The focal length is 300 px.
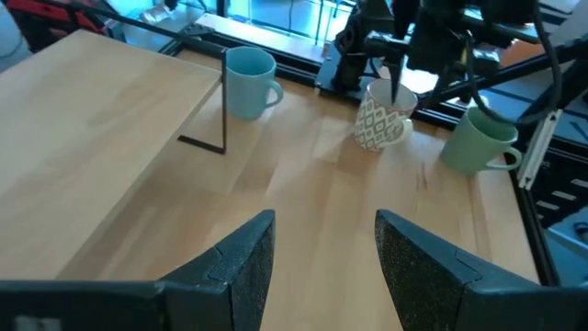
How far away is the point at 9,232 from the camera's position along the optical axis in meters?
0.21

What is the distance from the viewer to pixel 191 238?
1.263 ft

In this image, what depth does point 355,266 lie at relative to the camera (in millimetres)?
400

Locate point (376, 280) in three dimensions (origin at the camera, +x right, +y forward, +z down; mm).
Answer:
(105, 391, 148)

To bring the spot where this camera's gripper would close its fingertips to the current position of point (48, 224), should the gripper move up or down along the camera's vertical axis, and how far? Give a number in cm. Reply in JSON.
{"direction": "down", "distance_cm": 2.3}

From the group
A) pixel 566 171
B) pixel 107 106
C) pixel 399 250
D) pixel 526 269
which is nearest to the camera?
pixel 399 250

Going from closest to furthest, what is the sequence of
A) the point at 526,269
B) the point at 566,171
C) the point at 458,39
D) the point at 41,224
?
the point at 41,224 < the point at 458,39 < the point at 526,269 < the point at 566,171

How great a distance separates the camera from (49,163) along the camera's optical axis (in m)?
0.25

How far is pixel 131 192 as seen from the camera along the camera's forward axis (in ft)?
0.83

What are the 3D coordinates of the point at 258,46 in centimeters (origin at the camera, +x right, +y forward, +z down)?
(-8.8, 68.5, -28.3)

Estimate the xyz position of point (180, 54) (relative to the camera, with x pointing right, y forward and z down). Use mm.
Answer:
(-251, 640, -247)

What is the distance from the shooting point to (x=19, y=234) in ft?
0.69

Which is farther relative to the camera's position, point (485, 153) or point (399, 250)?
point (485, 153)

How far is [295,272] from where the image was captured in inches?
14.96

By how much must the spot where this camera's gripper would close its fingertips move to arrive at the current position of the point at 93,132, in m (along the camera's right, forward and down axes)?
(-0.204, 0.172, -0.053)

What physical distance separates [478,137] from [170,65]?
477 millimetres

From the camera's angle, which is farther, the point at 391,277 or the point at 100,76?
the point at 100,76

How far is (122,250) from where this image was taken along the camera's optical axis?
0.36m

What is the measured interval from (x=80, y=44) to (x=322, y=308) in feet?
1.44

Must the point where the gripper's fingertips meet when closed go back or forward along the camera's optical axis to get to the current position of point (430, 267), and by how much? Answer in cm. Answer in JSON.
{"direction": "back", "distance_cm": 4.0}

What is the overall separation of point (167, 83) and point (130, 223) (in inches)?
7.37

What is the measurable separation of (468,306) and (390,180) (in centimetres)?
47.1

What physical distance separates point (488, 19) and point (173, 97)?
0.36 meters

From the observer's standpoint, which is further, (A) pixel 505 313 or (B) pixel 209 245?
(B) pixel 209 245

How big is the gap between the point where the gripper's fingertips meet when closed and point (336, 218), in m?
0.34

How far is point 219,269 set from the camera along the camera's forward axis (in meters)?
0.06

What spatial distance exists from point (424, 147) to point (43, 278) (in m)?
0.58
